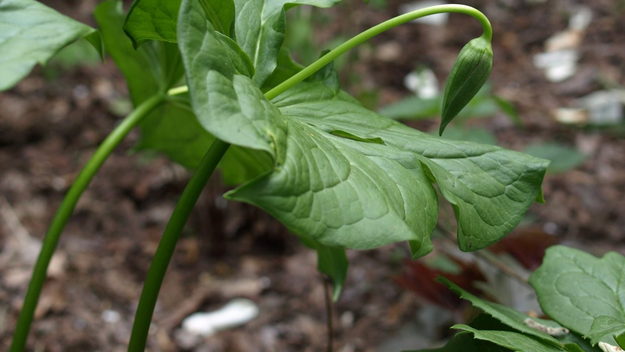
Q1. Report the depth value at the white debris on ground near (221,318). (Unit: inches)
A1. 23.3 inches

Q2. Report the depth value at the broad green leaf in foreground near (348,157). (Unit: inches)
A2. 12.8 inches

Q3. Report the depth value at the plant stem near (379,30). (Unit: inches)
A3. 13.5 inches

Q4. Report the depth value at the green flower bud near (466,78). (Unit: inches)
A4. 14.4 inches

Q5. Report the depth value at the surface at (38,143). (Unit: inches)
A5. 31.1 inches

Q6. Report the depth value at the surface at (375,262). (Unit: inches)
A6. 25.4 inches

